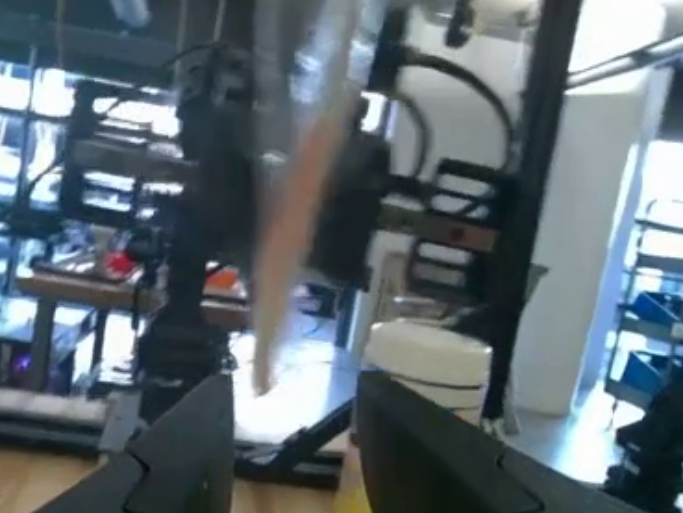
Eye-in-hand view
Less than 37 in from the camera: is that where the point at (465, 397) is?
yes
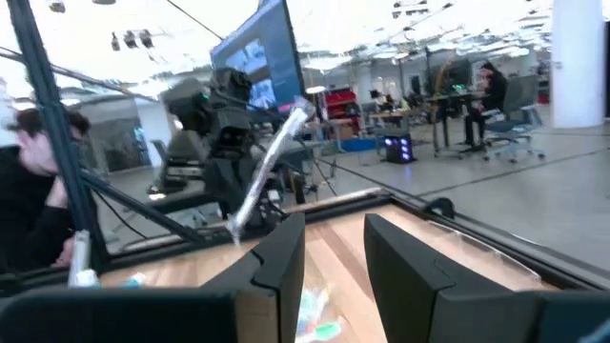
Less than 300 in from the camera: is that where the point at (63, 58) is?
yes
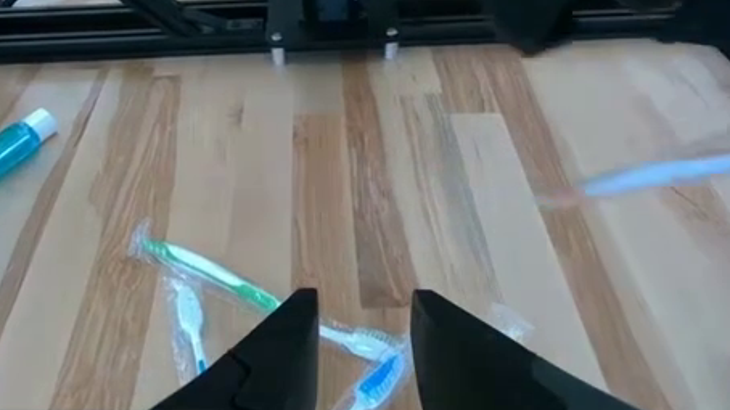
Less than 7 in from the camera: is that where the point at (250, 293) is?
no
